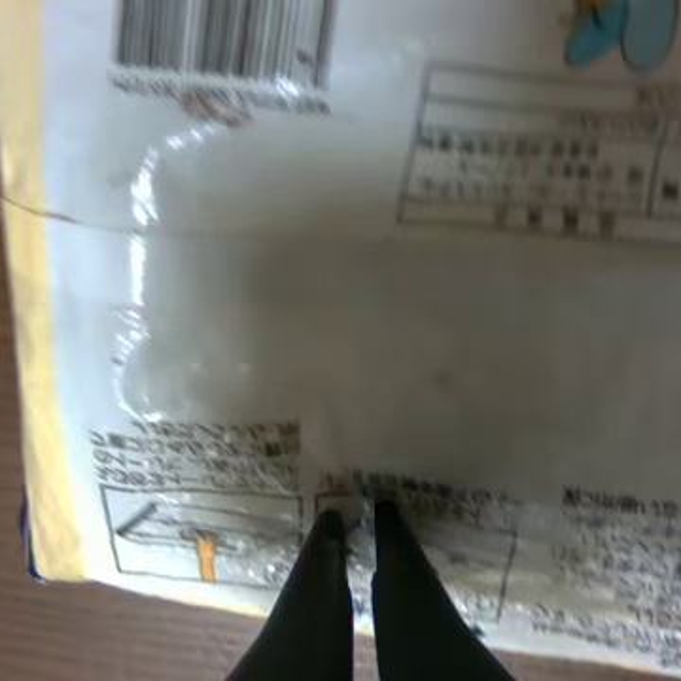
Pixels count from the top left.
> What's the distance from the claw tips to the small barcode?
7.8 cm
